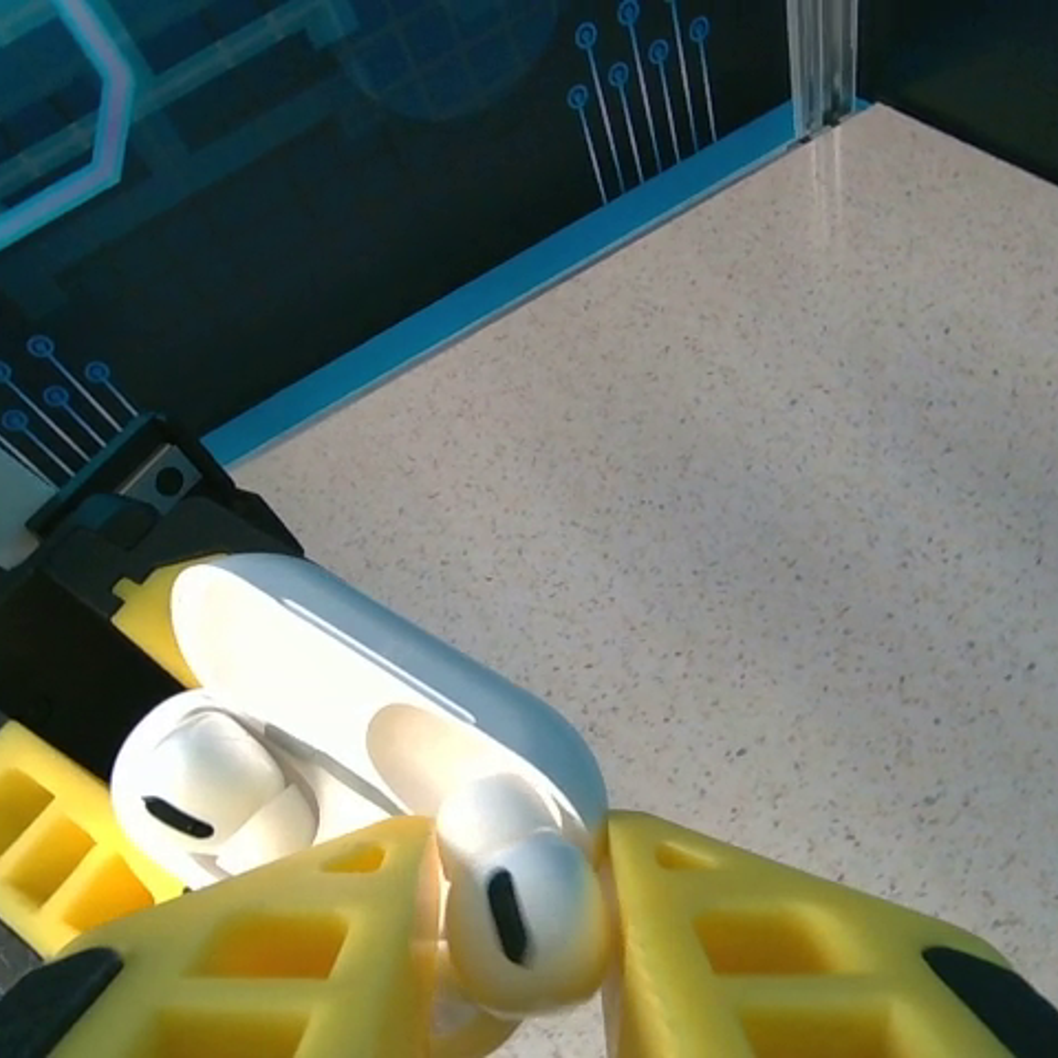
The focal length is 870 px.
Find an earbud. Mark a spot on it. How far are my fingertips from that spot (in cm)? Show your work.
Where the fingertips would meet: pixel (511, 858), depth ≈ 9.3 cm
Earbud: pixel (527, 915), depth ≈ 7.5 cm
Forward = object depth − fingertip depth = 7.5 − 9.3 = -1.8 cm
Right of the fingertips ≈ 0.1 cm
Down from the fingertips ≈ -0.2 cm
Distance = √(forward² + right² + down²) = √((-1.8)² + 0.1² + (-0.2)²) = 1.8 cm
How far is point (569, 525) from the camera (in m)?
0.543
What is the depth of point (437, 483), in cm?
59.9
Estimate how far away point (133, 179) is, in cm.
58.2
